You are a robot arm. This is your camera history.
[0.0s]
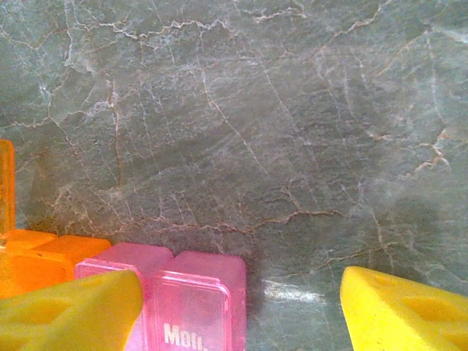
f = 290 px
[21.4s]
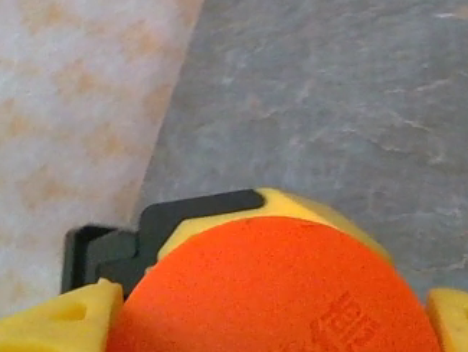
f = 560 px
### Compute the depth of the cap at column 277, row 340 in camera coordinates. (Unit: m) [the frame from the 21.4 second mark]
Roughly 0.072 m

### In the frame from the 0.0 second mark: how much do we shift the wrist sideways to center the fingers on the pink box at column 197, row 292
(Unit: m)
Left: 0.013 m

